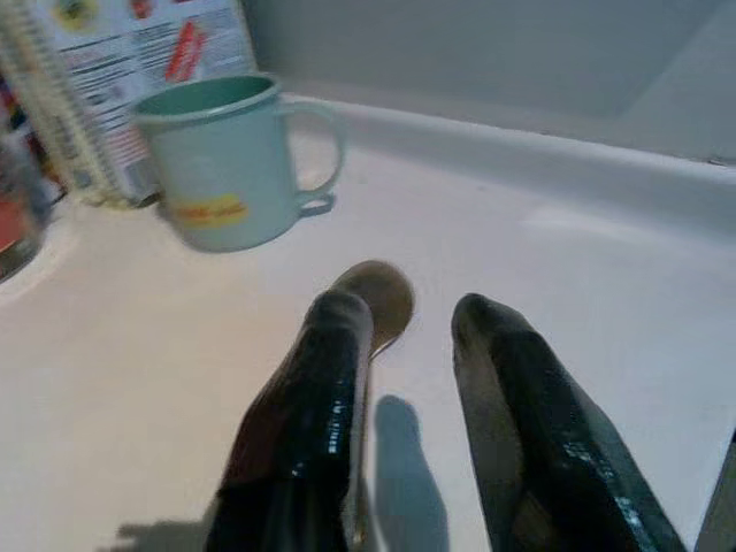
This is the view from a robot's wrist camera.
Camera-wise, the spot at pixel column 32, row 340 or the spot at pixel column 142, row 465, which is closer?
The spot at pixel column 142, row 465.

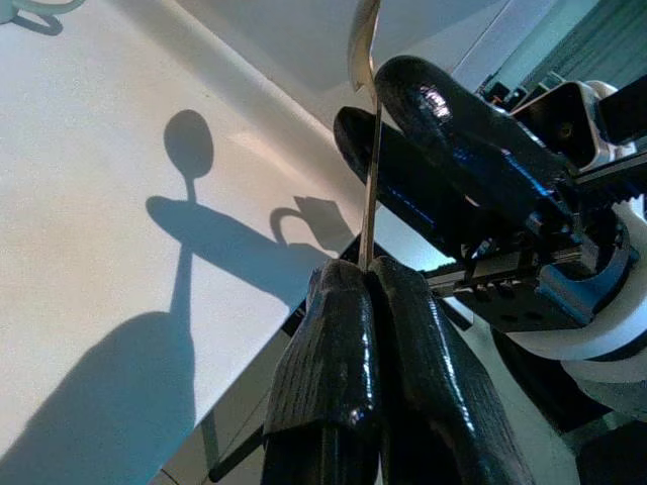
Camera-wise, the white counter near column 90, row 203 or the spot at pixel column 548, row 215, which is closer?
The spot at pixel column 548, row 215.

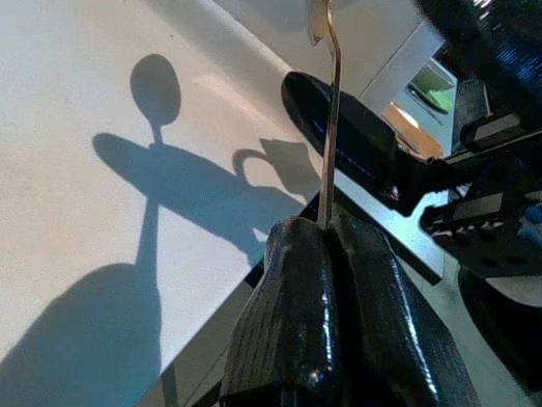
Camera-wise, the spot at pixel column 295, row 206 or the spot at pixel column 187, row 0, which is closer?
The spot at pixel column 295, row 206.

